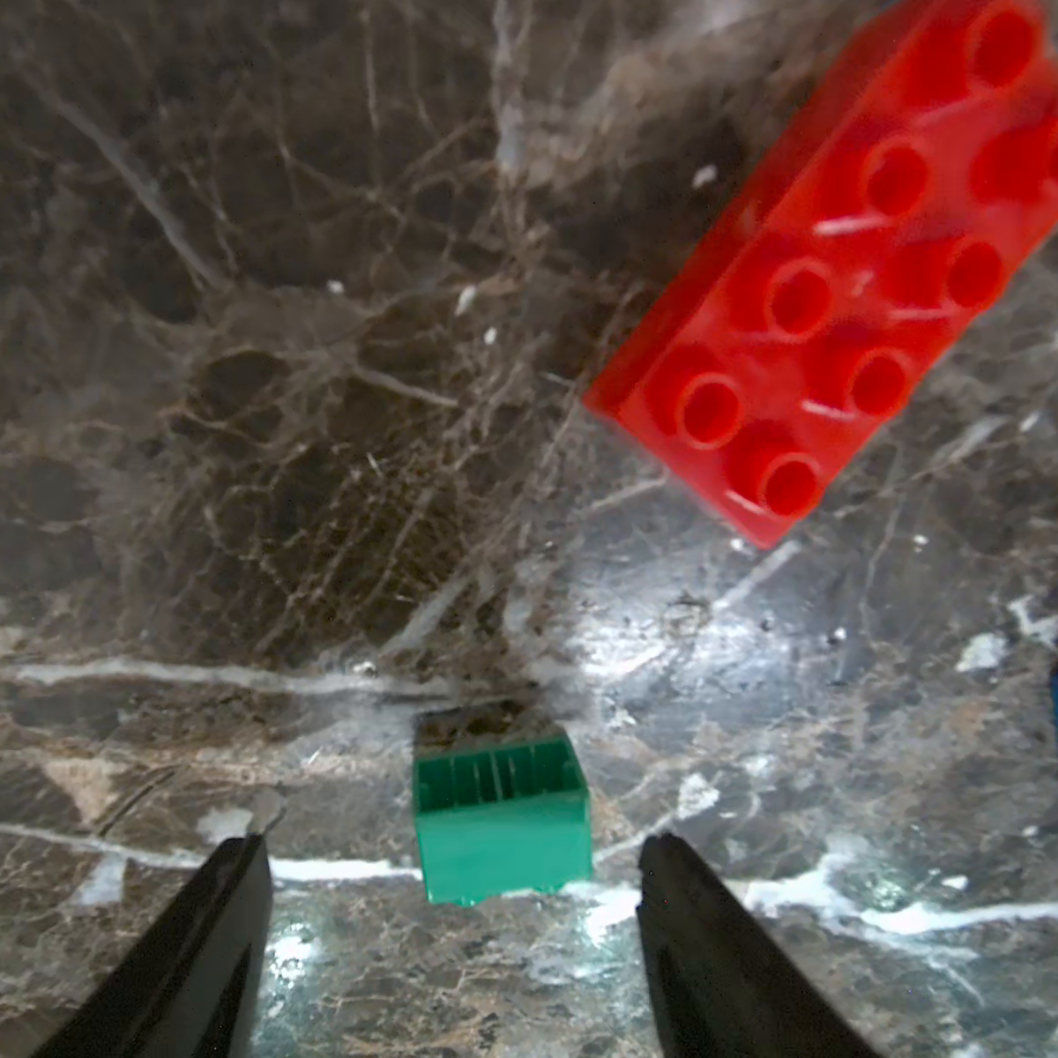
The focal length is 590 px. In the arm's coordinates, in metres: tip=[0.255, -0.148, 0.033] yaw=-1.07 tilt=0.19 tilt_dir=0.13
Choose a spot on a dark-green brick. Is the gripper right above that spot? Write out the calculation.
Dark-green brick: pixel (495, 814)
Going straight down, the gripper lands at: (448, 819)
Gap right in the image ≈ 0.008 m
Gap up in the image ≈ 0.000 m
Image right, in the arm's axes = (cos(yaw), sin(yaw)) = (cos(-1.07), sin(-1.07)) = (0.480, -0.877)
Image up, in the arm's axes = (-sin(yaw), cos(yaw)) = (0.877, 0.480)
Move = gap right * image right + gap up * image up = 0.008 * (0.480, -0.877) + 0.000 * (0.877, 0.480) = (0.004, -0.007) m
New position = tip + move = (0.255, -0.148) + (0.004, -0.007) = (0.259, -0.155) m
Length of the move = sqrt(0.004^2 + (-0.007)^2) = 0.008 m
Lined up (within 0.02 m)? 0.008 < 0.02, so yes
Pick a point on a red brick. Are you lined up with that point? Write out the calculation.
Red brick: pixel (838, 275)
Going straight down, the gripper lands at: (448, 819)
Gap right in the image ≈ 0.051 m
Gap up in the image ≈ 0.083 m
Image right, in the arm's axes = (cos(yaw), sin(yaw)) = (cos(-1.07), sin(-1.07)) = (0.480, -0.877)
Image up, in the arm's axes = (-sin(yaw), cos(yaw)) = (0.877, 0.480)
Move = gap right * image right + gap up * image up = 0.051 * (0.480, -0.877) + 0.083 * (0.877, 0.480) = (0.097, -0.005) m
New position = tip + move = (0.255, -0.148) + (0.097, -0.005) = (0.352, -0.153) m
Length of the move = sqrt(0.097^2 + (-0.005)^2) = 0.097 m
Lined up (within 0.02 m)? 0.097 >= 0.02, so no
